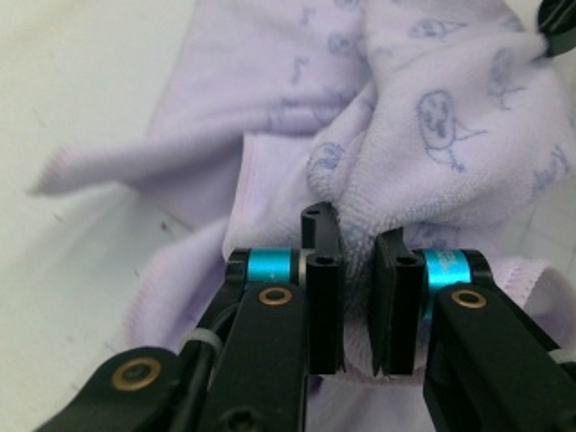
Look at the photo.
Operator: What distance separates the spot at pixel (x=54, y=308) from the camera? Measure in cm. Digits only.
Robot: 18.7
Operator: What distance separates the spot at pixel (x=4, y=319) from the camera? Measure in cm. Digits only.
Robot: 18.5
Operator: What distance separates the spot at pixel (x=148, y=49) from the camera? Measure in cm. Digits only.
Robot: 27.1
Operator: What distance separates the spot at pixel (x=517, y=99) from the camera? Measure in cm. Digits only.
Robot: 13.1
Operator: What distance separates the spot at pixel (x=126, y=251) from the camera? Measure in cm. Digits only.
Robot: 19.9
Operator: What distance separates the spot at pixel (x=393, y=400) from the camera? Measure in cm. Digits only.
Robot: 16.1
